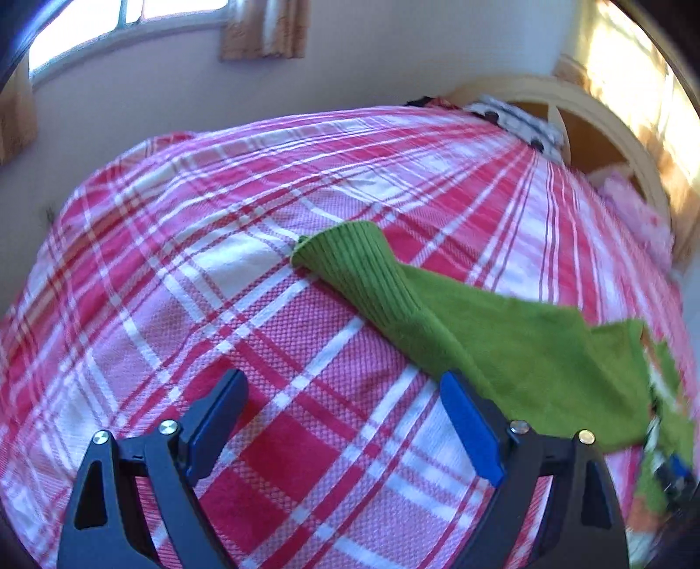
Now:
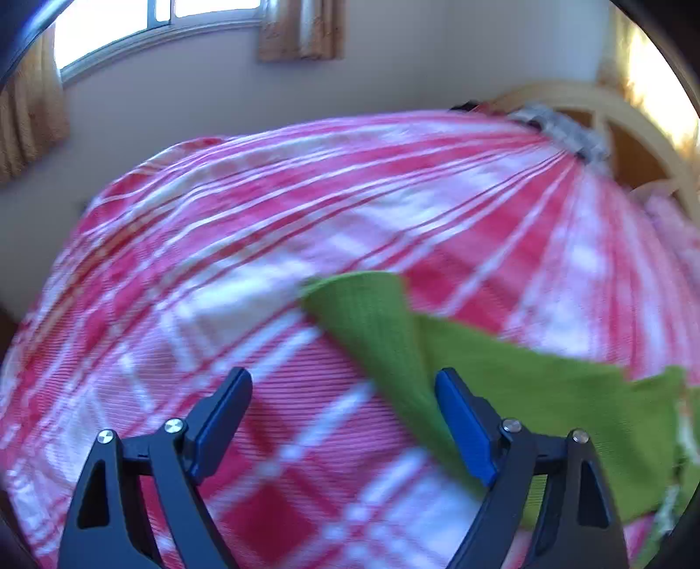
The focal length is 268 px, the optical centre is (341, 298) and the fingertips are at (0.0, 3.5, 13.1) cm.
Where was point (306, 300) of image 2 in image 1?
[299, 254]
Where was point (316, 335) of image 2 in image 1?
[310, 283]
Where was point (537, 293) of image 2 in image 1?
[495, 253]
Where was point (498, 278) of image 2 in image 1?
[460, 240]
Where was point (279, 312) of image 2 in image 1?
[275, 268]
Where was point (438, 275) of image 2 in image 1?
[407, 236]
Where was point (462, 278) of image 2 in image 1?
[428, 239]
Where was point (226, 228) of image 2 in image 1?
[218, 204]
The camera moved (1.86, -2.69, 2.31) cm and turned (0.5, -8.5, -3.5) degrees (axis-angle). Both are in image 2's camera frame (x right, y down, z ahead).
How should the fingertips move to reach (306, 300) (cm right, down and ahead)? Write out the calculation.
In image 1: (299, 254)
Lens distortion: small
Without the rotation = (299, 254) rotated by (-0.5, 8.5, 3.5) degrees = (342, 256)
Parallax in y = 256 − 300 = -44 px
Pixels from centre = 256 − 298 = -42 px
Depth = (focal length × move down − pixels from centre × move ahead) ÷ parallax = (268 × (-2.69) − (-42) × 2.31) ÷ (-44) = (-720.92 − (-97.02)) ÷ (-44) = -623.9 ÷ (-44) = 14.2 cm
Right of the camera = (x − centre x) × depth ÷ focal length = (306 − 341) × 14.2 ÷ 268 = -1.9 cm
Down from the camera = (y − centre y) × depth ÷ focal length = (300 − 298) × 14.2 ÷ 268 = 0.1 cm
Offset = (right, down, depth) − fingertips = (-1.9, 0.1, 14.2) − (0.0, 3.5, 13.1) = (-1.9, -3.4, 1.1) cm
Between the fingers? no
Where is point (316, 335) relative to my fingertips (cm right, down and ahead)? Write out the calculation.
In image 1: (310, 283)
Lens distortion: small
Without the rotation = (310, 283) rotated by (-0.5, 8.5, 3.5) degrees = (351, 285)
Parallax in y = 285 − 335 = -50 px
Pixels from centre = 285 − 298 = -13 px
Depth = (focal length × move down − pixels from centre × move ahead) ÷ parallax = (268 × (-2.69) − (-13) × 2.31) ÷ (-50) = (-720.92 − (-30.03)) ÷ (-50) = -690.89 ÷ (-50) = 13.8 cm
Right of the camera = (x − centre x) × depth ÷ focal length = (316 − 341) × 13.8 ÷ 268 = -1.3 cm
Down from the camera = (y − centre y) × depth ÷ focal length = (335 − 298) × 13.8 ÷ 268 = 1.9 cm
Offset = (right, down, depth) − fingertips = (-1.3, 1.9, 13.8) − (0.0, 3.5, 13.1) = (-1.3, -1.6, 0.7) cm
Between the fingers? maybe
